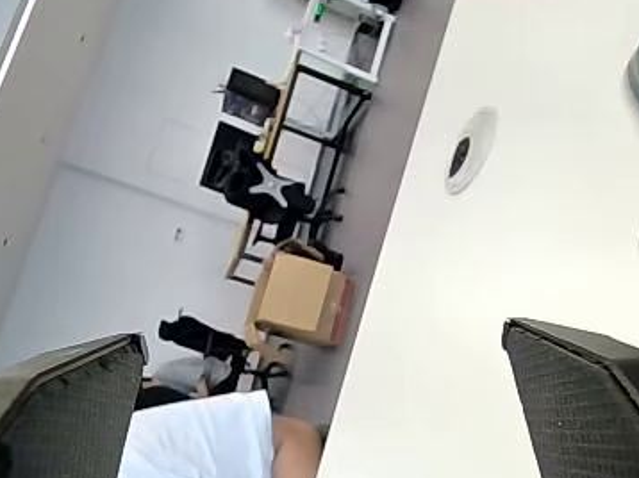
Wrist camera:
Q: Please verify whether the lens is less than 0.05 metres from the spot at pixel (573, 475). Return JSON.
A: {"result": false}
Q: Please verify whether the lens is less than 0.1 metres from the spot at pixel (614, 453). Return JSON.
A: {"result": true}
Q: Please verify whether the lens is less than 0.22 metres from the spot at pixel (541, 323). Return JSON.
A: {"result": true}
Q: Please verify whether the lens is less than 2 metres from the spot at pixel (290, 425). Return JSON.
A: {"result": true}
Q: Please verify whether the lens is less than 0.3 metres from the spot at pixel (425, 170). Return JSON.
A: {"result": false}
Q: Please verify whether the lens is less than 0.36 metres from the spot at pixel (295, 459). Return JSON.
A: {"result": false}
